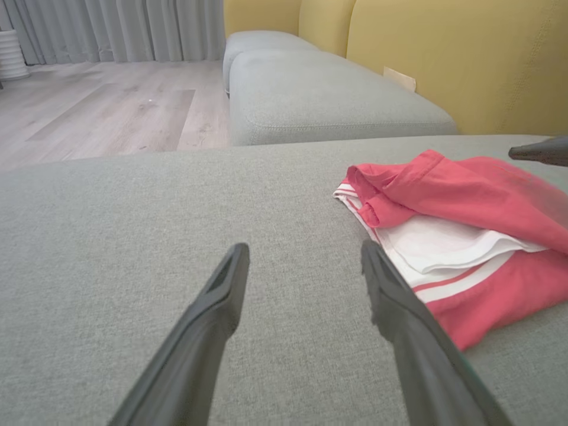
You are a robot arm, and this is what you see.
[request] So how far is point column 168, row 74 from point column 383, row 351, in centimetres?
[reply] approx 304.7 centimetres
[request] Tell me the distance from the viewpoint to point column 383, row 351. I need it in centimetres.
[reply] The depth is 17.4 centimetres.
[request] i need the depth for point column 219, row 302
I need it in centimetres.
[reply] That's 7.9 centimetres.
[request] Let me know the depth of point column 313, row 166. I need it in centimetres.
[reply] Maybe 36.3 centimetres.
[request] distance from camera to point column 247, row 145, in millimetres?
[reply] Depth: 666 millimetres.
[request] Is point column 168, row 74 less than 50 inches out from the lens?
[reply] No.
